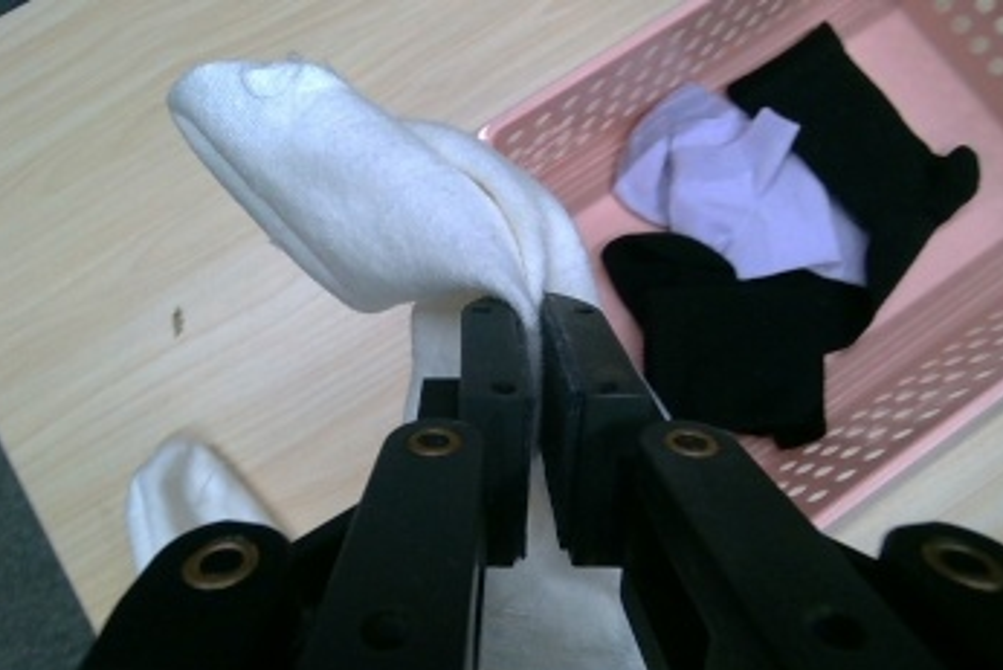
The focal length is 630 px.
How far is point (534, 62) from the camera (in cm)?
36.3
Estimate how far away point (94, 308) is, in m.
0.341
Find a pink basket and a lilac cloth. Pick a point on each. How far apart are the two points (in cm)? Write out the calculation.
Pink basket: pixel (989, 311), depth ≈ 32.5 cm
Lilac cloth: pixel (717, 181), depth ≈ 33.2 cm
Difference in the image plane ≈ 15.6 cm
Depth difference = 33.2 - 32.5 = 0.7 cm
Distance = √(difference in the image plane² + depth difference²) = √(15.6² + 0.7²) = 15.6 cm
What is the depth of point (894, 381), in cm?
32.0
